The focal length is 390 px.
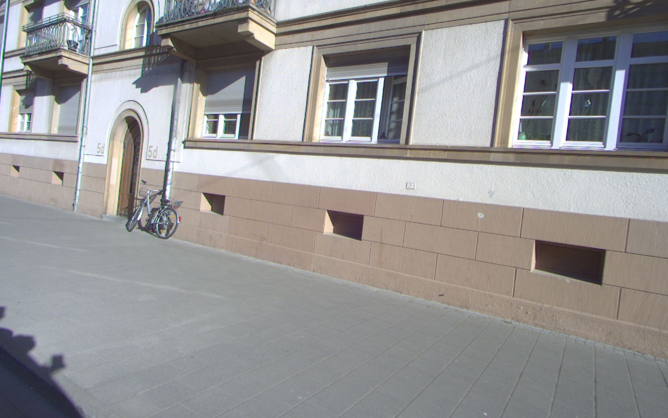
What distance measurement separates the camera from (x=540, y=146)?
551 cm

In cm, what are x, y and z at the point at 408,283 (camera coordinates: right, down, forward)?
(121, 115, 628)

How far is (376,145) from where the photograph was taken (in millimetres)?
6995

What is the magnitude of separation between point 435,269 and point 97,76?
466 inches

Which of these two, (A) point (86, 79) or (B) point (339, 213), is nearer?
(B) point (339, 213)

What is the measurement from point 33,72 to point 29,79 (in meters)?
2.01

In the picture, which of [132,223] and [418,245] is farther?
[132,223]

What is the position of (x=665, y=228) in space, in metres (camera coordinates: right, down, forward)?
(3.93, 0.23, 4.46)

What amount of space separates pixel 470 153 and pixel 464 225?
3.37 feet

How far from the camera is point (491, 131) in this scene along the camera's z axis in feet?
18.6

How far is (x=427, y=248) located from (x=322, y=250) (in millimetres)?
2049

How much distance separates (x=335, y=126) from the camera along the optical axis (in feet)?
26.2

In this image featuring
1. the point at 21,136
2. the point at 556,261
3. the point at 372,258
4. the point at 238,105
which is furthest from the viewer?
the point at 21,136

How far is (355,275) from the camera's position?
685 cm

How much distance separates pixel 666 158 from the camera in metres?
4.46

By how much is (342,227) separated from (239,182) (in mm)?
2659

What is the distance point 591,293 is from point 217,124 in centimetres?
848

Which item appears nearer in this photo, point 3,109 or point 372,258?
point 372,258

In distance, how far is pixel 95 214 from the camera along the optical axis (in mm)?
12000

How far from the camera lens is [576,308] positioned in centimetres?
497

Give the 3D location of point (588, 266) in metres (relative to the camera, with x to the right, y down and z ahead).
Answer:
(3.44, 0.75, 5.14)

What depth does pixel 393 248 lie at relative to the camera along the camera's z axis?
6.48 meters

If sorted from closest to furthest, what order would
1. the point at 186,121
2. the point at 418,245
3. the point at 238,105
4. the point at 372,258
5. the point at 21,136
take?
the point at 418,245 < the point at 372,258 < the point at 238,105 < the point at 186,121 < the point at 21,136
